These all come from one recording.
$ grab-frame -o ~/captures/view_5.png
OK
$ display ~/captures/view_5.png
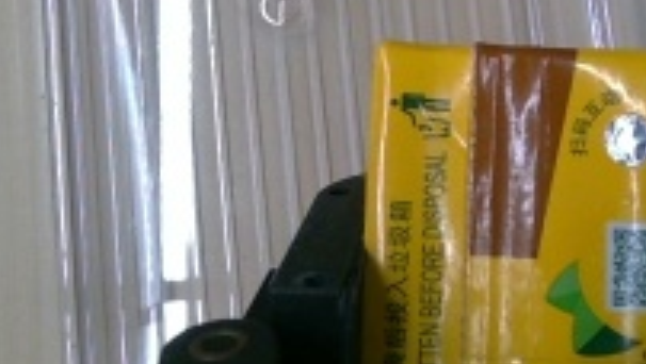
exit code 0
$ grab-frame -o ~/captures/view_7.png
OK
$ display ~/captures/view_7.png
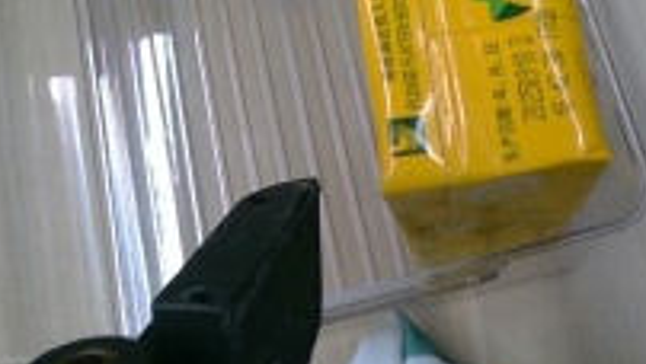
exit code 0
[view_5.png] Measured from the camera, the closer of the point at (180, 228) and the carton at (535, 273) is the carton at (535, 273).
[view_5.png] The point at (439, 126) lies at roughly 7.5 cm from the camera.
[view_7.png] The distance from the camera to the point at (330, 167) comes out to 24.0 cm.
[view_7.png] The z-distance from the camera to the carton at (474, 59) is 11.8 cm.
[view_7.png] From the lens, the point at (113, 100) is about 26.1 cm away.
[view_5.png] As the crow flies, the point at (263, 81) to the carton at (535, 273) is 16.4 cm.
